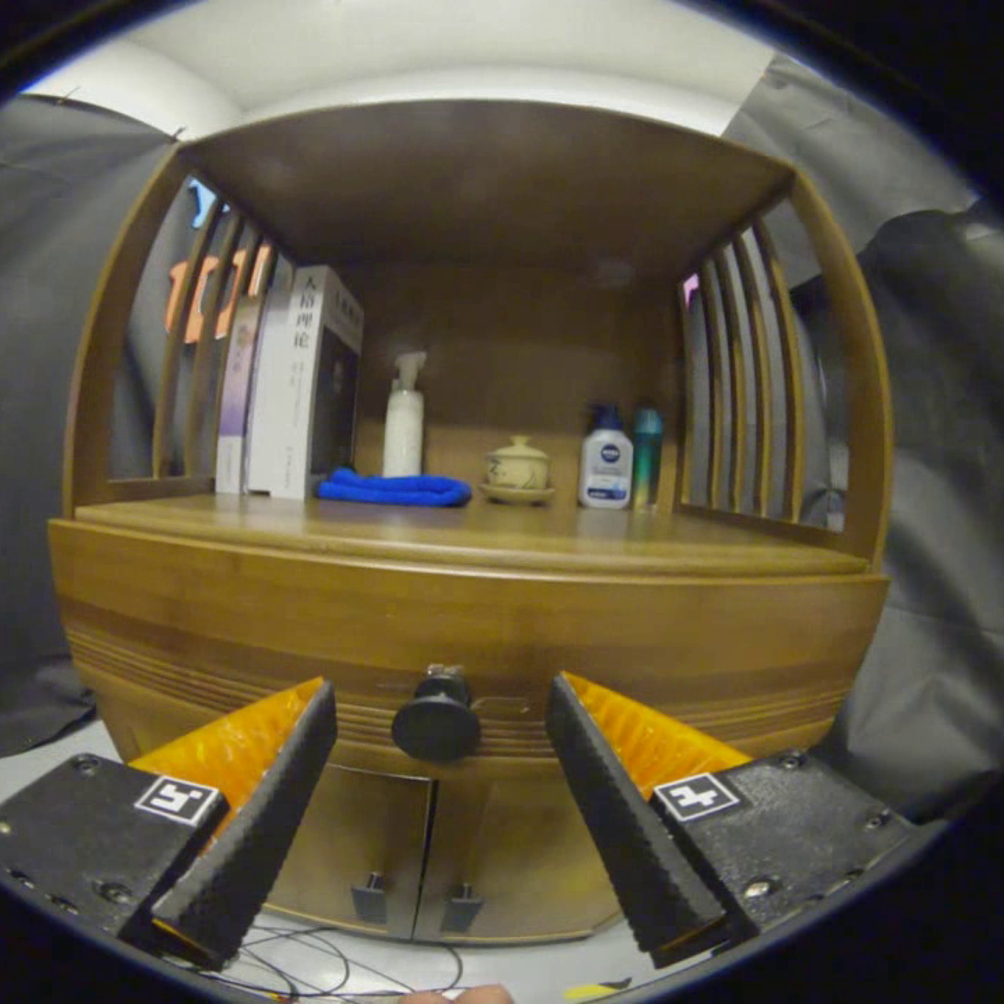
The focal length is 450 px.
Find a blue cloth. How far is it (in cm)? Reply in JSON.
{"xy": [421, 490], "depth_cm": 41.0}
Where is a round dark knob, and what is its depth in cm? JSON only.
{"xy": [434, 720], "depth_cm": 16.2}
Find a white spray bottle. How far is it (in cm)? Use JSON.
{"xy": [403, 434], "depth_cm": 50.0}
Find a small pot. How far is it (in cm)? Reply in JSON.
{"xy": [515, 462], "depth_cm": 46.6}
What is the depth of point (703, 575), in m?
0.20
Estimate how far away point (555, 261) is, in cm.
48.2
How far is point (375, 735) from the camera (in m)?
0.21
